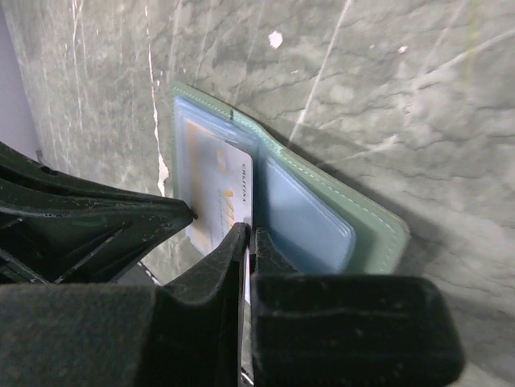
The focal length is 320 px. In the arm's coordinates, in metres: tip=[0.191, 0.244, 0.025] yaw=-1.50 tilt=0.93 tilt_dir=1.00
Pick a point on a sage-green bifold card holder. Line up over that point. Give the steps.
Sage-green bifold card holder: at (374, 238)
Going straight down, the gripper lands at: (267, 222)
Gap right in the picture: about 0.053 m
Gap up in the picture: about 0.012 m, after correcting for the viewing angle (in raw pixels, the point is below the landing spot)
Picture right, in the arm's axes = (cos(yaw), sin(yaw)) = (cos(-1.50), sin(-1.50)) = (0.071, -0.997)
Picture up, in the arm's axes = (-sin(yaw), cos(yaw)) = (0.997, 0.071)
Move = gap right * picture right + gap up * picture up = 0.053 * (0.071, -0.997) + 0.012 * (0.997, 0.071) = (0.016, -0.052) m
Target = tip + move = (0.191, 0.244) + (0.016, -0.052) = (0.207, 0.192) m
Distance to move = sqrt(0.016^2 + (-0.052)^2) = 0.054 m
Lined up before the move (within 0.02 m)? 0.054 >= 0.02, so no
